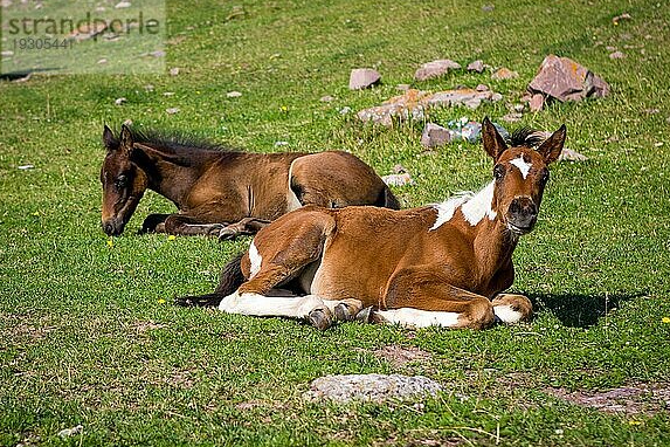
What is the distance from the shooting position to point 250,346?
781 centimetres

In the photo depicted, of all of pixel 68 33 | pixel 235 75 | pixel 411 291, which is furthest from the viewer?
pixel 68 33

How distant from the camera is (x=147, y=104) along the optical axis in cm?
2171

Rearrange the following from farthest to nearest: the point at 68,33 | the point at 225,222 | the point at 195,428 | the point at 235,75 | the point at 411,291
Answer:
the point at 68,33 → the point at 235,75 → the point at 225,222 → the point at 411,291 → the point at 195,428

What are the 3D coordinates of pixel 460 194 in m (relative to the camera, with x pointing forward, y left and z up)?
(9.23, -1.14, 0.26)

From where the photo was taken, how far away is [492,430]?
19.9 ft

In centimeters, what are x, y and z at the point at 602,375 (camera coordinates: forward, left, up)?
(723, -192, -108)

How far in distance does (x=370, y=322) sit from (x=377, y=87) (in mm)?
12466

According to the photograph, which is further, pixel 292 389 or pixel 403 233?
pixel 403 233

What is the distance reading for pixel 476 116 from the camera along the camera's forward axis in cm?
1742

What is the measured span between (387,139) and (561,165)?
3.16 m

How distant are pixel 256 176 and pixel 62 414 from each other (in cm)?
780

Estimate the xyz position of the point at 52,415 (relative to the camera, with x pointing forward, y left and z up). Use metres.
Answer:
(6.34, 1.77, -1.21)

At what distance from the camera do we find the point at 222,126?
775 inches

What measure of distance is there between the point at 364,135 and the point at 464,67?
396 cm

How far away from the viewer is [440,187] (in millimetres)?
14820

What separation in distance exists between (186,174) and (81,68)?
12.4 m

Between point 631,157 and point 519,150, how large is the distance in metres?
7.90

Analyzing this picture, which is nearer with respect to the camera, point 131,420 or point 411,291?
point 131,420

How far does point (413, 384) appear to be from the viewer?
6.73 m

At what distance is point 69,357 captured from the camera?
7555 mm

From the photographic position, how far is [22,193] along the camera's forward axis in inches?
629

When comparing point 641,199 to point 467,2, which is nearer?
point 641,199
